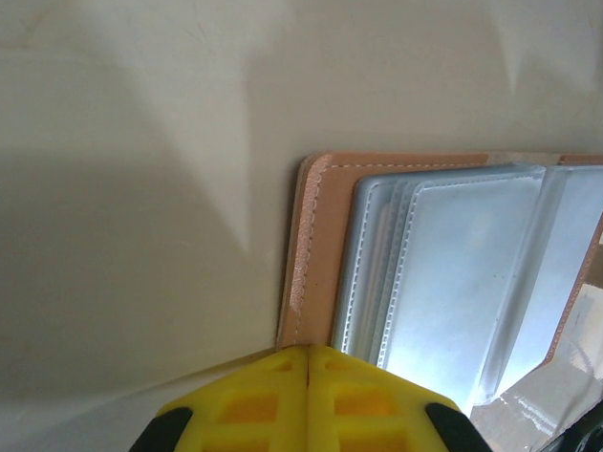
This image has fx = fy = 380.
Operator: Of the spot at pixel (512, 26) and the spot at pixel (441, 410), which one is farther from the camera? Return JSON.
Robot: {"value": "spot at pixel (512, 26)"}
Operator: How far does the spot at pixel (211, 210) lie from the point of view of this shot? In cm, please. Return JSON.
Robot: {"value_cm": 7.0}
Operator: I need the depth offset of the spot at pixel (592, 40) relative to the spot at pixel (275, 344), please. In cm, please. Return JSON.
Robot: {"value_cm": 2.9}
